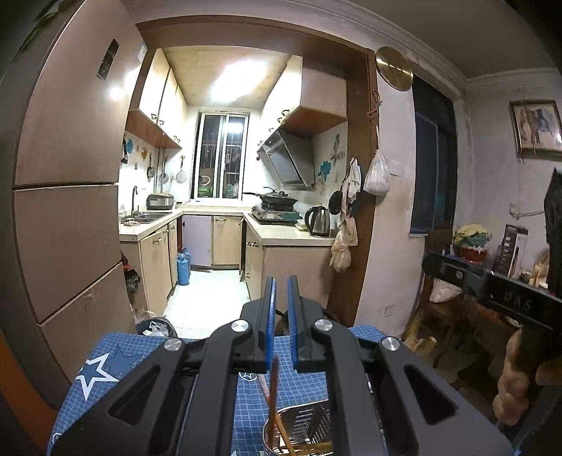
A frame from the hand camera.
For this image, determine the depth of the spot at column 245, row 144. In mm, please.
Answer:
3047mm
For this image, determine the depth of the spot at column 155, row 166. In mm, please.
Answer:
2516mm
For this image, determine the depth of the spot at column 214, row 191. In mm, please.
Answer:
3096mm
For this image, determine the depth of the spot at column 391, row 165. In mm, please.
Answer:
1146mm
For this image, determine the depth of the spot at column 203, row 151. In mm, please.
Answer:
2920mm
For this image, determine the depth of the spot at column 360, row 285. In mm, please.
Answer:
1253mm
